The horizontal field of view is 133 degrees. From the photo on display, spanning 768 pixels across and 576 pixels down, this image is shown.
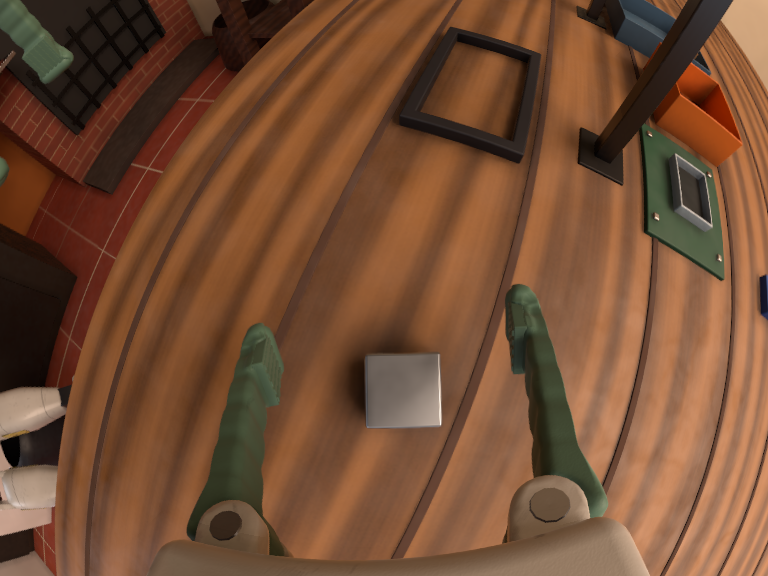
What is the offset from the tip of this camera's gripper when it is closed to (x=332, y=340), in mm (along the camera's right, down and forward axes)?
(-39, 14, 53)

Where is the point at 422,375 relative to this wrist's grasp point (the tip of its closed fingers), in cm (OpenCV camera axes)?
(2.0, 2.9, 1.5)

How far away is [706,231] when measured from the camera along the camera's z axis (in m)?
0.23

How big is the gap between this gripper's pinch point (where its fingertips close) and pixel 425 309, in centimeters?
6.3

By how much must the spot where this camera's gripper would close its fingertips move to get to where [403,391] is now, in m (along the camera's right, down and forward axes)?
(0.009, 0.038, 0.013)

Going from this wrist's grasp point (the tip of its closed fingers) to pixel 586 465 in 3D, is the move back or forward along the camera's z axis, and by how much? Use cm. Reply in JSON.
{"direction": "back", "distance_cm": 11.2}

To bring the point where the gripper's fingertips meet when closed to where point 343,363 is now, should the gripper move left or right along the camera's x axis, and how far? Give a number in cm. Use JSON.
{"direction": "left", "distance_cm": 3.1}

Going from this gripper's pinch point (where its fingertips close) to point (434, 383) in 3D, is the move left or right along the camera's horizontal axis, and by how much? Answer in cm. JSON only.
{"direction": "right", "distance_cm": 2.7}

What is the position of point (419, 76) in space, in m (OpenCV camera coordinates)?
(0.037, -0.221, 0.295)

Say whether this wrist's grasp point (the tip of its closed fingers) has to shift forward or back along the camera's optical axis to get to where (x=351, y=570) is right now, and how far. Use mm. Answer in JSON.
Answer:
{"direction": "back", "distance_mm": 133}

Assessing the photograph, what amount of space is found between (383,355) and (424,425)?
4.9 centimetres

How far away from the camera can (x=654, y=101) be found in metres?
0.17

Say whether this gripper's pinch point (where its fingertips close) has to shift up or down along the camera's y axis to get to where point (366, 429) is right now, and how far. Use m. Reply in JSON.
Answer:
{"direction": "down", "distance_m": 0.073}

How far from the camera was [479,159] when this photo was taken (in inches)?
10.36

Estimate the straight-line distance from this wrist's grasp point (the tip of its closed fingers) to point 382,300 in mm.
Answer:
61

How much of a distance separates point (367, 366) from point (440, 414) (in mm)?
52

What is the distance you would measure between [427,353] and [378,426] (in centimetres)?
5.3

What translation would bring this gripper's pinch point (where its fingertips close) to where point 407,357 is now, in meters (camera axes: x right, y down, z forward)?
(0.011, 0.018, 0.019)

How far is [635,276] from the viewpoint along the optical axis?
0.754ft

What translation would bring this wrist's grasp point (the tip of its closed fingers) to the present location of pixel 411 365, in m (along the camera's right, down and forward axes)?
(0.014, 0.023, 0.017)
